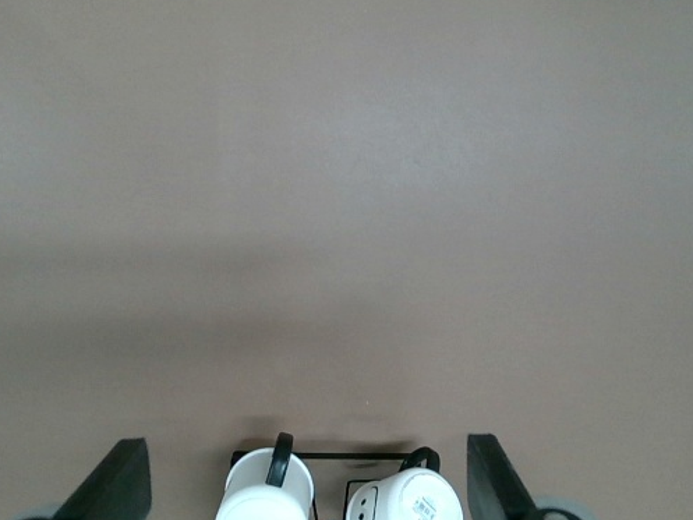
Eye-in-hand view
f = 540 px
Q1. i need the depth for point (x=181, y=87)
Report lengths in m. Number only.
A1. 0.583

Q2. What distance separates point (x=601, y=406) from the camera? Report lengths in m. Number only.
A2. 0.662

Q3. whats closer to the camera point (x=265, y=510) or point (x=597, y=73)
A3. point (x=265, y=510)

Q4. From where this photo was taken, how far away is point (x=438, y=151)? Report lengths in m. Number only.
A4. 0.608

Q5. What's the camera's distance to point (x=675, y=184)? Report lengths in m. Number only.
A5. 0.626

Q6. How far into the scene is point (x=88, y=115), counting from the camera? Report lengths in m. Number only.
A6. 0.582

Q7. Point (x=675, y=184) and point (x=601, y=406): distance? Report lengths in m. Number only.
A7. 0.280

